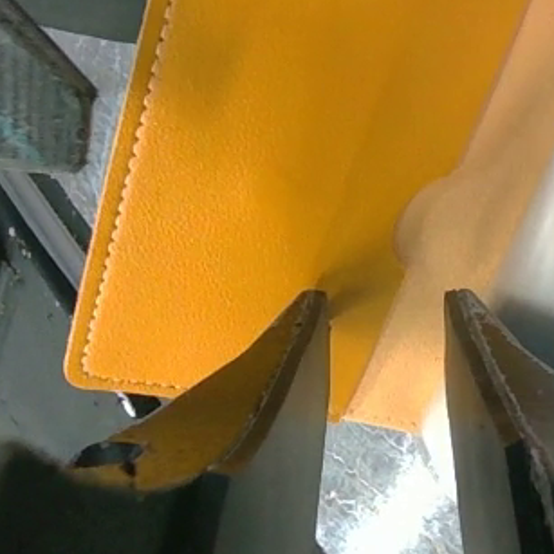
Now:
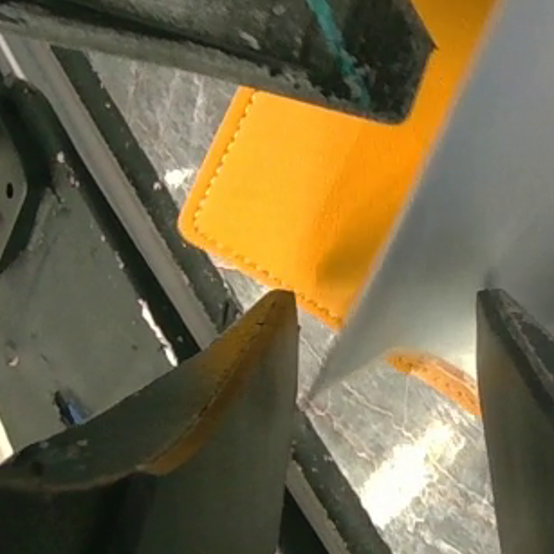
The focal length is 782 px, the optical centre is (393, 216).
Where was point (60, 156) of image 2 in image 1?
[11, 230]
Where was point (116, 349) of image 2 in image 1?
[79, 406]
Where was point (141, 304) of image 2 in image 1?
hidden
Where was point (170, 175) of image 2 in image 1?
hidden
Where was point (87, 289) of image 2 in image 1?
[47, 353]
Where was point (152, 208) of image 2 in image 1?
hidden
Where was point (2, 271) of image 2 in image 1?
out of view
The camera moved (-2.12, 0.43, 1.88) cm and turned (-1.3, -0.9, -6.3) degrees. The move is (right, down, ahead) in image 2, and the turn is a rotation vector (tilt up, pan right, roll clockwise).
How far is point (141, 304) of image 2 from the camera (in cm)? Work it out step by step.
Same point in image 1: hidden, so can't triangulate
Depth ≈ 25.5 cm
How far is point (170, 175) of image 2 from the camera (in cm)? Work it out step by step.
Same point in image 1: hidden, so can't triangulate
Depth ≈ 24.2 cm
